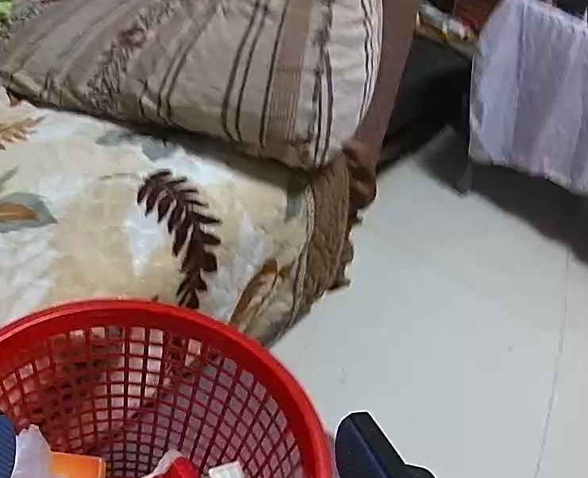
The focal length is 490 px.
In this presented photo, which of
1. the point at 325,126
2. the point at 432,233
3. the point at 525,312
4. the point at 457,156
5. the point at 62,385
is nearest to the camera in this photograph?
the point at 62,385

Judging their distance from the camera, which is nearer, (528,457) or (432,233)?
(528,457)

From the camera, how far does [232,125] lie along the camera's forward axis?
47.2 cm

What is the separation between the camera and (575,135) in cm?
145.2

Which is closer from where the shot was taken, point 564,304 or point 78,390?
point 78,390

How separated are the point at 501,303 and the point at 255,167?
3.203 ft

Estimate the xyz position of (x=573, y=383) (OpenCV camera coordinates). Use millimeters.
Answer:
(713, 323, 1028)

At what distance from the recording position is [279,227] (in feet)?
1.60

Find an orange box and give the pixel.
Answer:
[77,476]

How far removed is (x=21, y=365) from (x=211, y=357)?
11.8 centimetres

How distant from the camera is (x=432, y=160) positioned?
6.426 feet

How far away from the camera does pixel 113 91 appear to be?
0.52 m

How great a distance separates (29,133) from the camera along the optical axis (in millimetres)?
479

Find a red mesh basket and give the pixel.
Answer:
(121, 325)

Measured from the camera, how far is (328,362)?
2.957 ft

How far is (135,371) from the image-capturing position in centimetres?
30.2

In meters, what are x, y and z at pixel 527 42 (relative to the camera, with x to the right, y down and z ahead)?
(0.818, -0.657, 1.419)

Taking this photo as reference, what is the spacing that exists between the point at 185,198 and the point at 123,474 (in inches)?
9.64

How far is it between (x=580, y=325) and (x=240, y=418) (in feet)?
4.28
